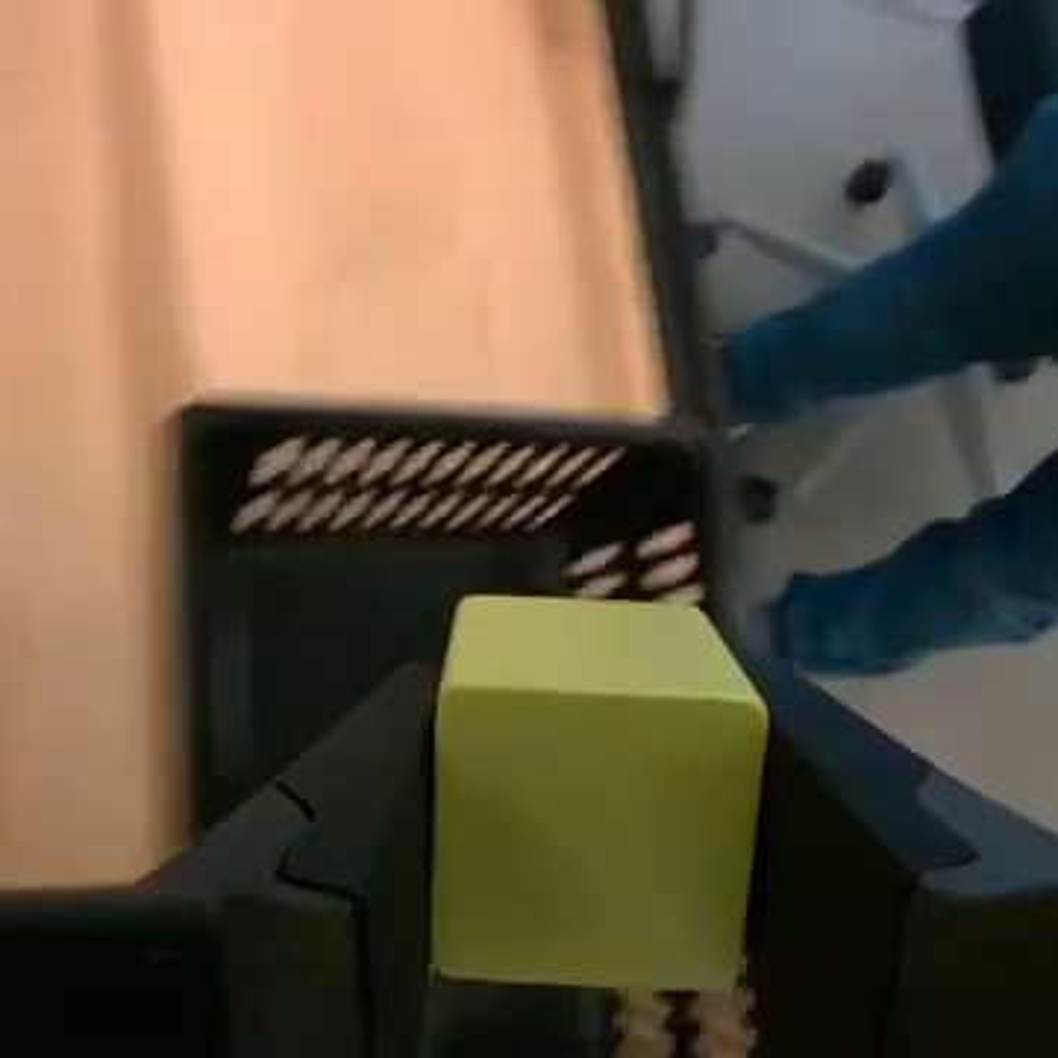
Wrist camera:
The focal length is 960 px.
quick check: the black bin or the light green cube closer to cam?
The light green cube.
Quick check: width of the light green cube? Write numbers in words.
Three centimetres.
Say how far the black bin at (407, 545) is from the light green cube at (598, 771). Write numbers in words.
Fifteen centimetres.
